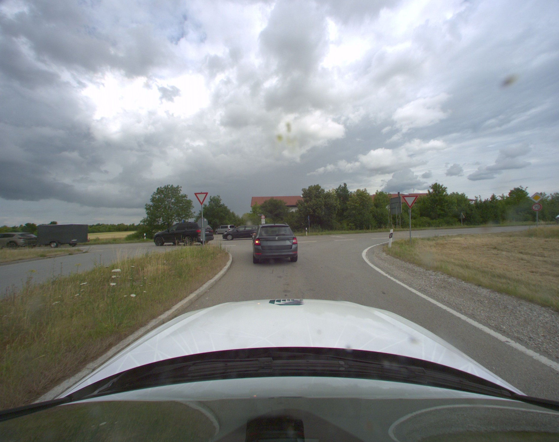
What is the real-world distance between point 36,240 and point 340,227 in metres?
38.8

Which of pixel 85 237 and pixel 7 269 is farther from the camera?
pixel 85 237

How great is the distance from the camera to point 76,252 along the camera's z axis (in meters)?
12.7

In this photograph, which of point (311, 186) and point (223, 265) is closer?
point (223, 265)

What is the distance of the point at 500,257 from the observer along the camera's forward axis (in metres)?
7.79

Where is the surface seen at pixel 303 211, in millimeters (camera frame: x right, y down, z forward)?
(3333, -1309, 35230)

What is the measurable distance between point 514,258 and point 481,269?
2994 mm

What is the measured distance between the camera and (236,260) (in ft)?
26.9

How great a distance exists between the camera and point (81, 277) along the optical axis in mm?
5147

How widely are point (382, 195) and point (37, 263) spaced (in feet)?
153

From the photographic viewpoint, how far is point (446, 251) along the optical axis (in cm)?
935

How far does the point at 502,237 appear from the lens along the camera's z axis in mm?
13807

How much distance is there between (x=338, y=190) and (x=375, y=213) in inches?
378

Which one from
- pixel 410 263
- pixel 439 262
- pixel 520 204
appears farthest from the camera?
pixel 520 204

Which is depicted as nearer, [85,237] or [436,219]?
[85,237]

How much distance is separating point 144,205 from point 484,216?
2346 inches

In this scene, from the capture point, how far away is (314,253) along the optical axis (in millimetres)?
9892

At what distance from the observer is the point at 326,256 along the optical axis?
29.4 ft

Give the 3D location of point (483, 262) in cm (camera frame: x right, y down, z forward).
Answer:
(642, 137, 672)

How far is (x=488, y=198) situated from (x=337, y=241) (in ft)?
144

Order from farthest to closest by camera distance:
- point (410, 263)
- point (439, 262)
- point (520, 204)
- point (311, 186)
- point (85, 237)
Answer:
1. point (520, 204)
2. point (311, 186)
3. point (85, 237)
4. point (410, 263)
5. point (439, 262)

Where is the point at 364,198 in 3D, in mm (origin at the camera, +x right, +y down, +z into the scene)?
(14176, -3693, 36486)

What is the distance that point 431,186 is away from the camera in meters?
40.8
